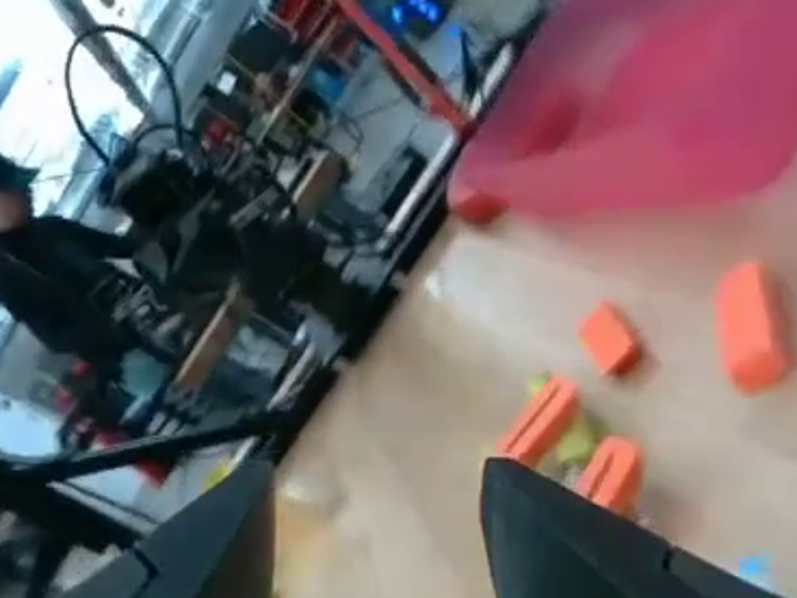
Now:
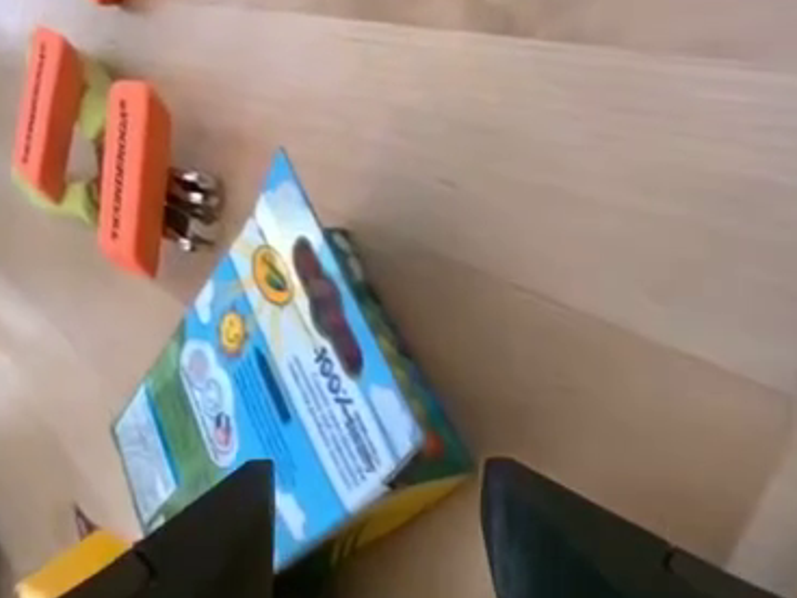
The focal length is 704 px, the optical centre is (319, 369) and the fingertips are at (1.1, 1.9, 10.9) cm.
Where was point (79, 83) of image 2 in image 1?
[569, 421]
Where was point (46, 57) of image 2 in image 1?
[556, 396]
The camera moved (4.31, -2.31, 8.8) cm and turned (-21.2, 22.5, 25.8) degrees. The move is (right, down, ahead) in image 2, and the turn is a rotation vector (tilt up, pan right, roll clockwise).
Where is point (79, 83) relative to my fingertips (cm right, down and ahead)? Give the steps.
Match in image 1: (569, 421)
Lens distortion: small
With the camera's turn undone = (569, 421) rotated by (21.2, -22.5, -25.8) degrees = (233, 110)
Disparity in x = 233 - 79 = 154 px
Pixels from centre = 233 - 319 = -86 px
Depth = (focal length * move right - pixels from centre * move ahead) / disparity = (704 * 4.31 - (-86) * 8.8) / 154 = (3034.24 - (-756.8)) / 154 = 3791.04 / 154 = 24.6 cm
Right of the camera ≈ -8.5 cm
Down from the camera ≈ -10.1 cm
Offset = (right, down, depth) - fingertips = (-8.5, -10.1, 24.6) - (1.1, 1.9, 10.9) = (-9.6, -12.0, 13.7) cm
Between the fingers? no
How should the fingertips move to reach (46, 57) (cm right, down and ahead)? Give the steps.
Match in image 1: (556, 396)
Lens distortion: small
With the camera's turn undone = (556, 396) rotated by (21.2, -22.5, -25.8) degrees = (211, 89)
Disparity in x = 211 - 46 = 165 px
Pixels from centre = 211 - 319 = -108 px
Depth = (focal length * move right - pixels from centre * move ahead) / disparity = (704 * 4.31 - (-108) * 8.8) / 165 = (3034.24 - (-950.4)) / 165 = 3984.64 / 165 = 24.1 cm
Right of the camera = (x - centre x) * depth / focal length = (46 - 319) * 24.1 / 704 = -9.3 cm
Down from the camera = (y - centre y) * depth / focal length = (57 - 369) * 24.1 / 704 = -10.7 cm
Offset = (right, down, depth) - fingertips = (-9.3, -10.7, 24.1) - (1.1, 1.9, 10.9) = (-10.4, -12.6, 13.2) cm
Between the fingers? no
